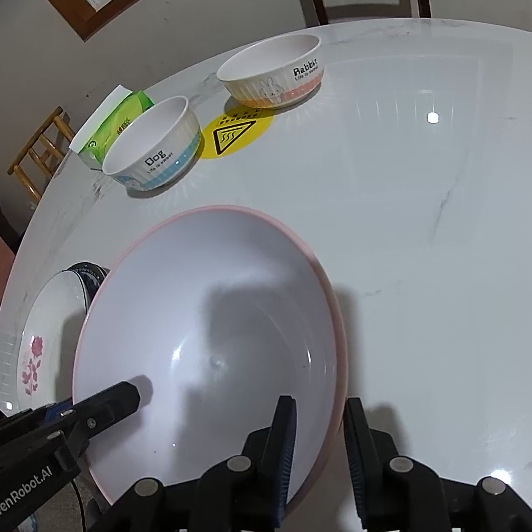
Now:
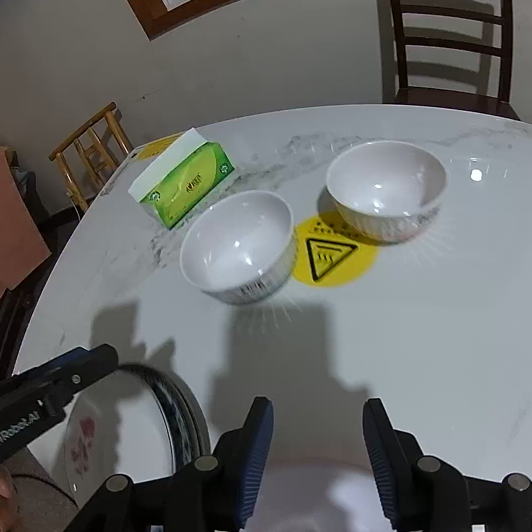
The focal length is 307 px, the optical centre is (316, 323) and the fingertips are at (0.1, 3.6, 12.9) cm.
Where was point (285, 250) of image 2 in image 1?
[180, 122]
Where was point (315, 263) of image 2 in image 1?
[219, 143]
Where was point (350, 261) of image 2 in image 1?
[249, 131]
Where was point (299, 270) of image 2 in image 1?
[206, 152]
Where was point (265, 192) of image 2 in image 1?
[171, 99]
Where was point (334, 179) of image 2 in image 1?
[224, 72]
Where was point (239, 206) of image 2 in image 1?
[149, 114]
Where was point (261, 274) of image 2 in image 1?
[159, 143]
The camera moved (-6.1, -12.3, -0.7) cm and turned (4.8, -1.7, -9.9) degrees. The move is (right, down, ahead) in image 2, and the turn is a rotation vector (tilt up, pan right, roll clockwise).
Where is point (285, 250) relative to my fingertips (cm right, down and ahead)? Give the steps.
Match in image 1: (180, 122)
Lens distortion: too large to triangulate
Depth ≈ 24.2 cm
Right of the camera ≈ -2.5 cm
Down from the camera ≈ -5.9 cm
From the fingertips = (right, down, depth) − fingertips = (-2.5, -5.9, 24.2) − (0.1, 3.6, 12.9) = (-2.6, -9.5, 11.3) cm
Between the fingers? no
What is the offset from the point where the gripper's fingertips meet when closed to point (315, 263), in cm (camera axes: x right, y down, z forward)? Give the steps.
Match in image 1: (219, 143)
Lens distortion: too large to triangulate
Depth ≈ 30.0 cm
Right of the camera = (x − centre x) × depth / focal length = (315 − 316) × 30.0 / 307 = -0.1 cm
Down from the camera = (y − centre y) × depth / focal length = (263 − 323) × 30.0 / 307 = -5.9 cm
From the fingertips = (right, down, depth) − fingertips = (-0.1, -5.9, 30.0) − (0.1, 3.6, 12.9) = (-0.2, -9.5, 17.1) cm
Between the fingers? no
